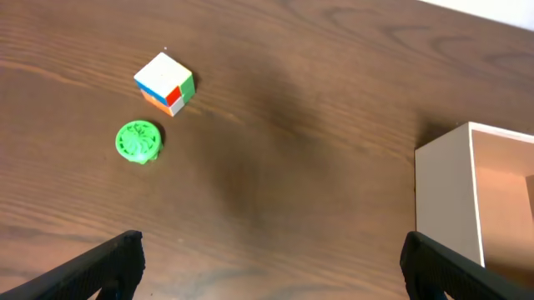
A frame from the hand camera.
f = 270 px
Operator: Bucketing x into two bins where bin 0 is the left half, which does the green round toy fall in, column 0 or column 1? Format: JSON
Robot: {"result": "column 0"}
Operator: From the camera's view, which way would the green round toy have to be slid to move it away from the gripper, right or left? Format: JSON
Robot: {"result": "left"}
